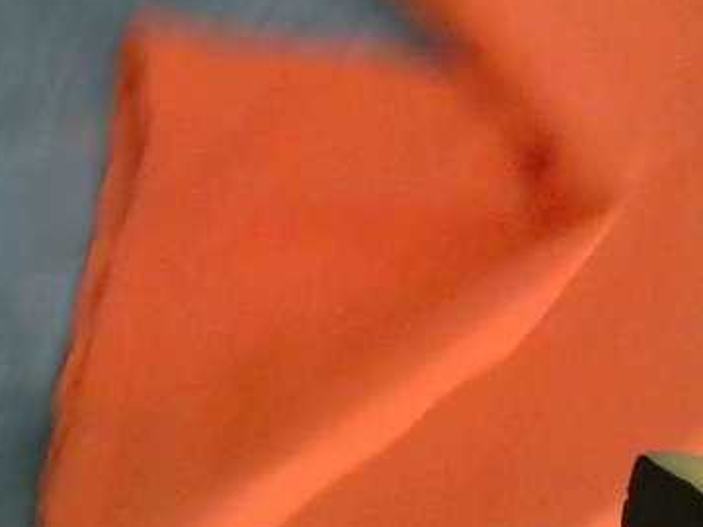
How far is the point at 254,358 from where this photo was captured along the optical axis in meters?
0.261

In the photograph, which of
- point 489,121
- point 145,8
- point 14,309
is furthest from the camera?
point 489,121

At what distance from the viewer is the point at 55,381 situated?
253 mm

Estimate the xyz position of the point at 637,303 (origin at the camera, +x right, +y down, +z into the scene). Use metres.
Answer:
(0.114, 0.016, 0.326)

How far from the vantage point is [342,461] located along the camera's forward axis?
0.267m

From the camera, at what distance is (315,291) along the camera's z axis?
275 mm

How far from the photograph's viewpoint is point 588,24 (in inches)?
13.33

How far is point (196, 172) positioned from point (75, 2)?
0.078 metres

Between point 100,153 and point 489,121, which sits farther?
point 489,121

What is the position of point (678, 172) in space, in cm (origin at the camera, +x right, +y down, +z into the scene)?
(14.0, -4.0, 34.7)

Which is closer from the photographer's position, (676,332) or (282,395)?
(282,395)

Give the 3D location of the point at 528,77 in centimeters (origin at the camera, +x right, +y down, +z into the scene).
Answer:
(7.2, -7.7, 32.3)

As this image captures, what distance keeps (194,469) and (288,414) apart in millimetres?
35

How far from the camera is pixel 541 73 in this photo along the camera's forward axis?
0.325 metres

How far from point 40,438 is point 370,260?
0.130 metres

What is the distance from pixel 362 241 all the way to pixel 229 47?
0.090m

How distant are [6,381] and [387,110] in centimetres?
17.3

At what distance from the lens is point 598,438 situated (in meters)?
0.303

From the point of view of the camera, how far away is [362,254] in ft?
0.935

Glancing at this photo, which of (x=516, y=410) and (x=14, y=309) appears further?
(x=516, y=410)

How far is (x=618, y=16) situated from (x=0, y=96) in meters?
0.262

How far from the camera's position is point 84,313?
25.7 centimetres

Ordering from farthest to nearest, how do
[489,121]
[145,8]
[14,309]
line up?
[489,121] > [145,8] > [14,309]
